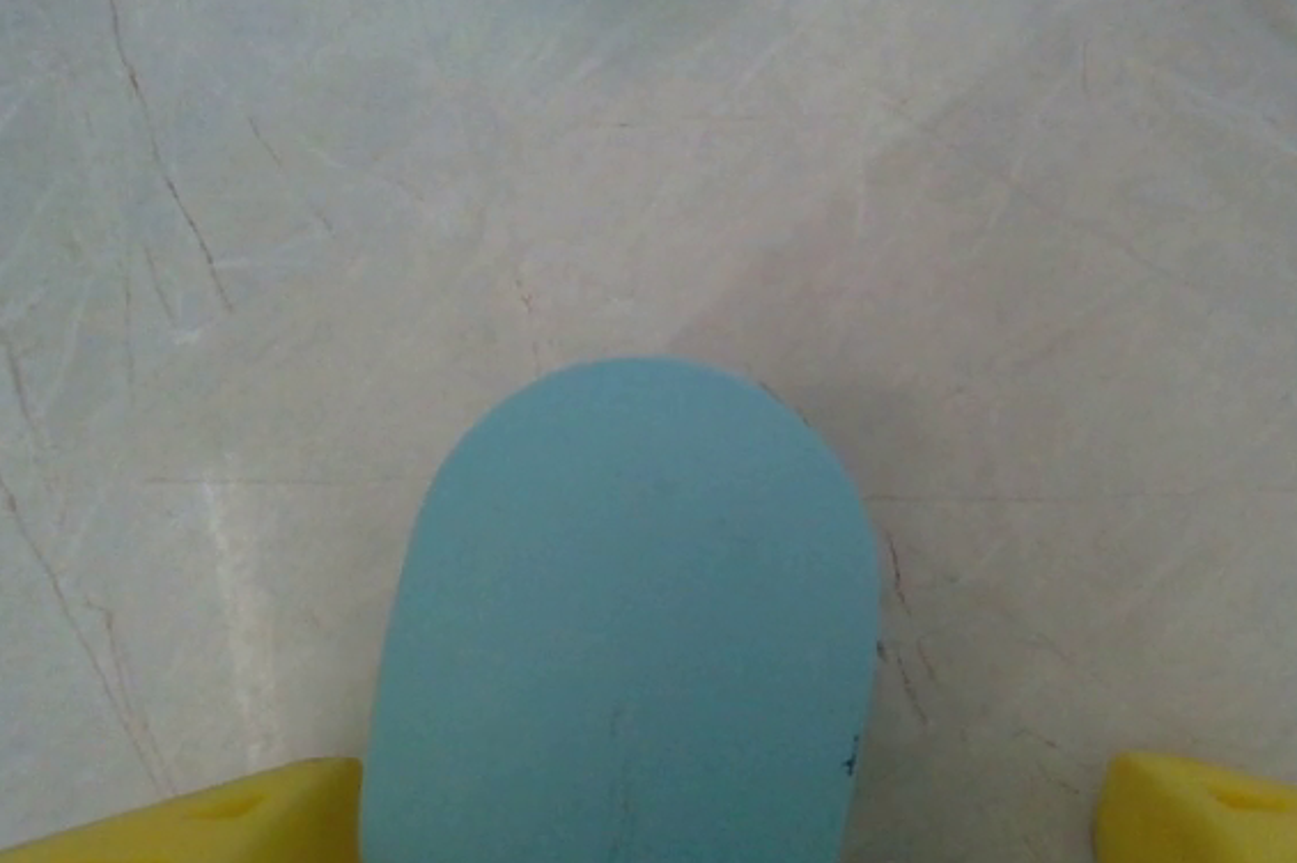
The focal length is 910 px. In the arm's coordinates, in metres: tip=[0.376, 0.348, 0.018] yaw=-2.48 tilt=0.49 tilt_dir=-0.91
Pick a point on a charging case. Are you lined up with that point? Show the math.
Charging case: at (620, 682)
Going straight down, the gripper lands at: (733, 806)
Gap right in the picture ≈ -0.008 m
Gap up in the picture ≈ 0.017 m
Picture right, in the arm's axes = (cos(yaw), sin(yaw)) = (cos(-2.48), sin(-2.48)) = (-0.789, -0.614)
Picture up, in the arm's axes = (-sin(yaw), cos(yaw)) = (0.614, -0.789)
Move = gap right · picture right + gap up · picture up = -0.008 · (-0.789, -0.614) + 0.017 · (0.614, -0.789) = (0.017, -0.009) m
Target = tip + move = (0.376, 0.348) + (0.017, -0.009) = (0.393, 0.339) m
Distance to move = √(0.017² + (-0.009)²) = 0.019 m
Lined up (within 0.02 m)? 0.019 < 0.02, so yes
